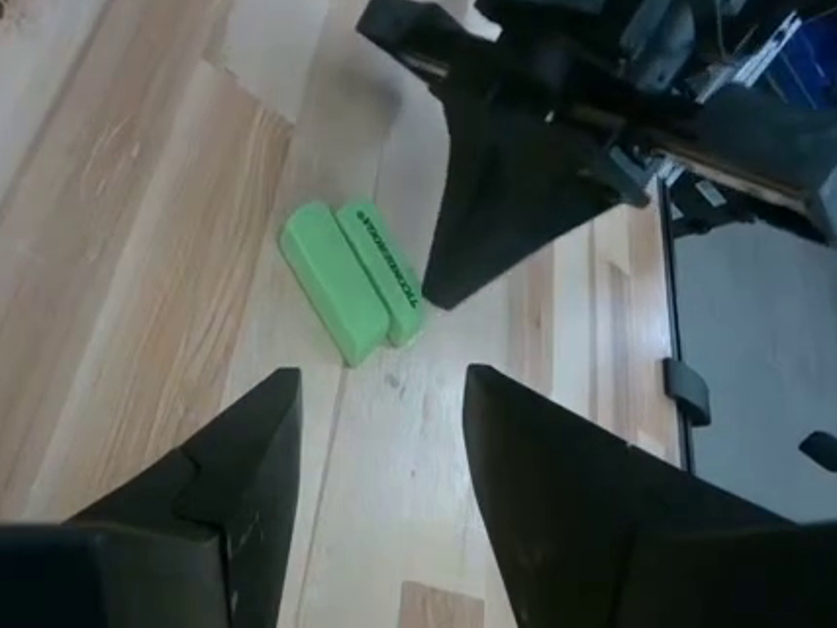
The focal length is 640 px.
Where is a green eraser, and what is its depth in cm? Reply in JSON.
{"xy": [316, 252], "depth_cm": 22.5}
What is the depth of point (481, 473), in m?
0.096
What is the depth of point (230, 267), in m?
0.210
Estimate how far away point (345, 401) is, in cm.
22.8
